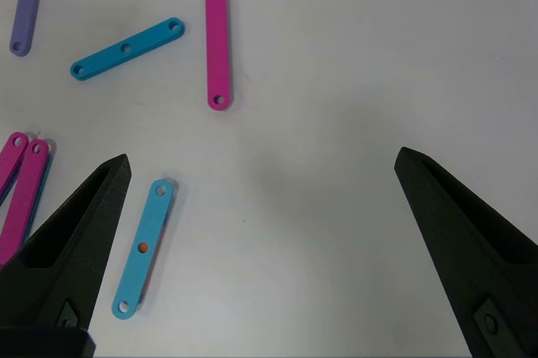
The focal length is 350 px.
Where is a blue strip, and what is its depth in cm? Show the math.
Pixel: (167, 32)
Edge pixels: (72, 75), (183, 23)
Span in pixels = √((183 - 72)² + (75 - 23)²) = 123 px
Actual span ≈ 11.8 cm
Depth = focal length × actual span / span in pixels = 350 × 11.8 / 123 = 33.6 cm
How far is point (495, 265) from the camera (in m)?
0.075
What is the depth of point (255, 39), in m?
0.324
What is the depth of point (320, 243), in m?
0.287
